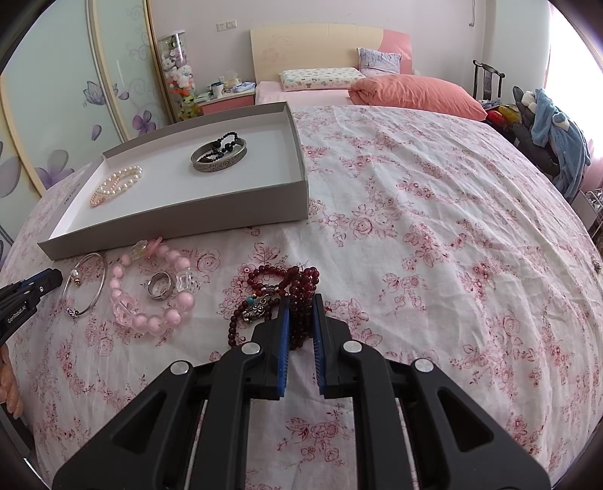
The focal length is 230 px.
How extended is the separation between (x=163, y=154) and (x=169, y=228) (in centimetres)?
19.0

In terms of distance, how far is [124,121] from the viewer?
3.482ft

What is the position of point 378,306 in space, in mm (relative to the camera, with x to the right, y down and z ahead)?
(45, 35, 125)

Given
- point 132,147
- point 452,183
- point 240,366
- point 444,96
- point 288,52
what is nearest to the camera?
point 240,366

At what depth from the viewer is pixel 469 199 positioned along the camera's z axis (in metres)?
0.181

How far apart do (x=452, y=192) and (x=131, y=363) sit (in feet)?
0.972

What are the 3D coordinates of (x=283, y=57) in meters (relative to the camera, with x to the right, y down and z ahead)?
(-0.152, -1.593, 1.503)

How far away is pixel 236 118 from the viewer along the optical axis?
282 mm

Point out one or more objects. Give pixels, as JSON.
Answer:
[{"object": "dark red bead bracelet", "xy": [279, 275]}, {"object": "pink bead bracelet", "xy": [177, 302]}, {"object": "silver ring", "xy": [161, 285]}]

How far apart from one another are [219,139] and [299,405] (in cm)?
28.1

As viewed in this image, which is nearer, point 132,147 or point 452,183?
point 452,183

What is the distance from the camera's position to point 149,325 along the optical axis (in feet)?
0.368

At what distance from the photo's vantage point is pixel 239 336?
4.65 inches

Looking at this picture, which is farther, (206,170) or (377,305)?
(206,170)

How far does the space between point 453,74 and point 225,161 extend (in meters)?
2.895

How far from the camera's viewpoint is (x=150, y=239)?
0.162 m

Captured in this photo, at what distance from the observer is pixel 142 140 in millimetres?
273

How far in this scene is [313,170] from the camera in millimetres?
215
